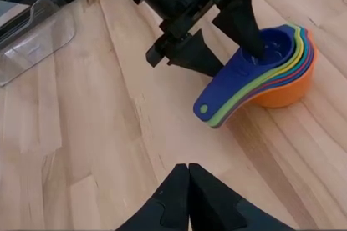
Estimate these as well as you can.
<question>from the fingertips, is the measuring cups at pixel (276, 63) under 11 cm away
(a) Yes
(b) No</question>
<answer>b</answer>
